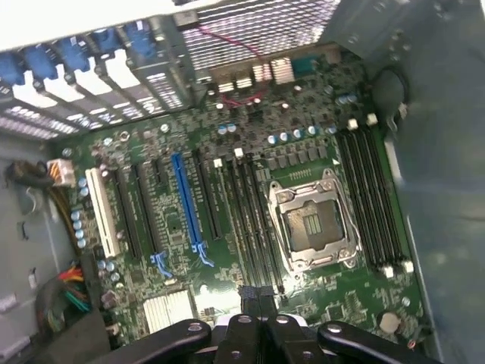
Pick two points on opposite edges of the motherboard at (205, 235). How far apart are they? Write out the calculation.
Real size ~ 31.5 cm
Endpoints: (84, 265), (393, 190)
Apparent size = sqrt((393 - 84)**2 + (265 - 190)**2) = 318 px
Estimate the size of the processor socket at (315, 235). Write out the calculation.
Real size ~ 8.3 cm
Endpoints: (305, 184), (322, 265)
Apparent size = sqrt((322 - 305)**2 + (265 - 184)**2) = 83 px
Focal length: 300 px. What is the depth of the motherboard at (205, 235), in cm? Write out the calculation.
Depth = focal length * real size / apparent size = 300 * 31.5 / 318 = 29.7 cm
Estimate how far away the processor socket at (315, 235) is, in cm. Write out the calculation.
Depth = focal length * real size / apparent size = 300 * 8.3 / 83 = 30.0 cm
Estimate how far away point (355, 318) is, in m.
0.303
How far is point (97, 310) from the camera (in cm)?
26.9
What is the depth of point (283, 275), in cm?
30.1
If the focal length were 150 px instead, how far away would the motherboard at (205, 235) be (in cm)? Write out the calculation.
Depth = focal length * real size / apparent size = 150 * 31.5 / 318 = 14.9 cm
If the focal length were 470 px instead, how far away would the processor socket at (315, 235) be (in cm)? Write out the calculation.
Depth = focal length * real size / apparent size = 470 * 8.3 / 83 = 47.0 cm
